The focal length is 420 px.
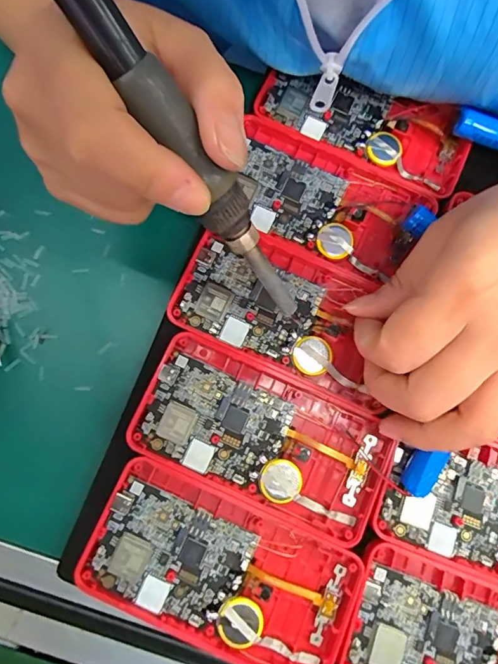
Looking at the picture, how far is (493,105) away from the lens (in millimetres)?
219

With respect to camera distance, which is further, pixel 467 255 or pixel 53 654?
pixel 53 654

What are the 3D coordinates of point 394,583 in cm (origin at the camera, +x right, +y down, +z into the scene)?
(6.8, 11.9, 20.4)

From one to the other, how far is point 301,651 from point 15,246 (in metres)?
0.251

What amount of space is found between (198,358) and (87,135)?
12.2 centimetres

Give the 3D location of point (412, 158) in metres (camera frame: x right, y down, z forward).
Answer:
(0.095, -0.101, 0.247)

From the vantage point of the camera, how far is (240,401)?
0.691 feet

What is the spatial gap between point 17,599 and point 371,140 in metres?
0.301

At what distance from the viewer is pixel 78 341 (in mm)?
229

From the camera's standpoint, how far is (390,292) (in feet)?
0.639

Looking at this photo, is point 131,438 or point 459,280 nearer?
point 459,280

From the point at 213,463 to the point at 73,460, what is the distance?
7.2 centimetres

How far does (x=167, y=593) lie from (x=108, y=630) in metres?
0.043

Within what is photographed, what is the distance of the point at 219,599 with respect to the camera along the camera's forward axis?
7.71 inches

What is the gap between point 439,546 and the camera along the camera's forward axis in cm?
20.8

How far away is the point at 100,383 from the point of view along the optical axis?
225 mm

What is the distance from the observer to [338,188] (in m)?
0.234

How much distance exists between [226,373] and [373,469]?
0.283 feet

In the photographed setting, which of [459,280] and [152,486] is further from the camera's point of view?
[152,486]

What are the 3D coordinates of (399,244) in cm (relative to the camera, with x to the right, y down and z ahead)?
(8.3, -4.9, 23.5)

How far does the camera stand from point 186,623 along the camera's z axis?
0.193 meters
